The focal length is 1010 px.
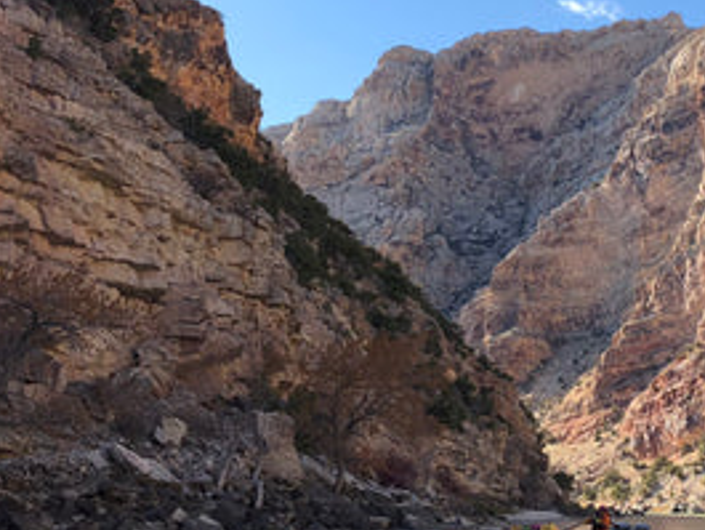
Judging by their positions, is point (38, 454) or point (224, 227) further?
point (224, 227)

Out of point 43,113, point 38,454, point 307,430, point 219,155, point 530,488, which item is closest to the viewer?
point 38,454

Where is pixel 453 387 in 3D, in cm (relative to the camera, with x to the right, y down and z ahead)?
(568, 672, 5624)

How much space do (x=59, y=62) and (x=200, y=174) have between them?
7907 millimetres

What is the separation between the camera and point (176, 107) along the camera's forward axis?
5150cm

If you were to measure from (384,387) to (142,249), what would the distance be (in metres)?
11.2

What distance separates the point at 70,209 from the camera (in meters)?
34.7

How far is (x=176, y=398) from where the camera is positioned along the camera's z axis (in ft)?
116

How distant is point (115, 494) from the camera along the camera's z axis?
2717cm

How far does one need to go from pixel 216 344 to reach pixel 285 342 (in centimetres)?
491

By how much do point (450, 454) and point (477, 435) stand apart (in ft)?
12.4

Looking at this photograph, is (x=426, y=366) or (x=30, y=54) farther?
(x=426, y=366)

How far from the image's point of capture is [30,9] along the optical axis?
3970 cm

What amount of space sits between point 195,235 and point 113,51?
1328 centimetres

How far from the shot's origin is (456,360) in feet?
195

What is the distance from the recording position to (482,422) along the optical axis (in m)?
56.8

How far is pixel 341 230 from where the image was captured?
204ft

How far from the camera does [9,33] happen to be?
1446 inches

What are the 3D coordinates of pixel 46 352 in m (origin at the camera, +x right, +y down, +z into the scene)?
(-8.74, 2.47, 31.43)

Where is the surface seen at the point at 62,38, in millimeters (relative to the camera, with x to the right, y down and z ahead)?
(-10919, -8721, 40125)

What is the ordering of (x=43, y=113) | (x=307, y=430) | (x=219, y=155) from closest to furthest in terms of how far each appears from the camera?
1. (x=43, y=113)
2. (x=307, y=430)
3. (x=219, y=155)

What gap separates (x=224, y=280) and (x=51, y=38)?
1109cm
